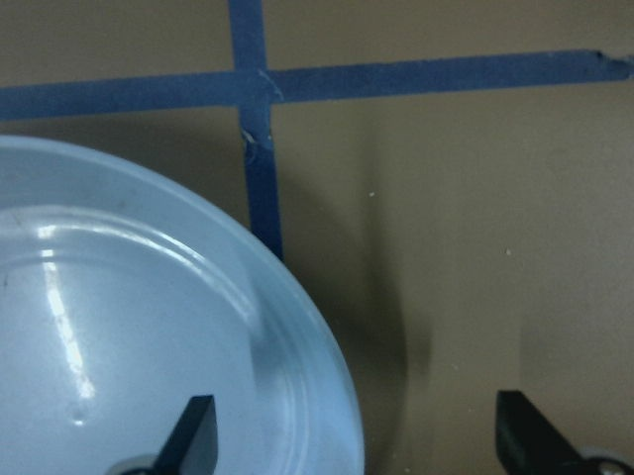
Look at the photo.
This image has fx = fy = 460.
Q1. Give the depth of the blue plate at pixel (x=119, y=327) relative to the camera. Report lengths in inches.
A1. It's 6.1 inches away.

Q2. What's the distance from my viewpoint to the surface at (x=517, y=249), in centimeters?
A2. Approximately 15.1 centimeters.

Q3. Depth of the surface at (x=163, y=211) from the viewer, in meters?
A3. The surface at (x=163, y=211) sits about 0.138 meters away.

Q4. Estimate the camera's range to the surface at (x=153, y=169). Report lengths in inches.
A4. It's roughly 5.7 inches from the lens.

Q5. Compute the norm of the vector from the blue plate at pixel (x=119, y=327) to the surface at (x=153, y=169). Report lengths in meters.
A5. They're about 0.055 meters apart.

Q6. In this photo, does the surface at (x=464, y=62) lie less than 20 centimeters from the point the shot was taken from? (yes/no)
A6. Yes.

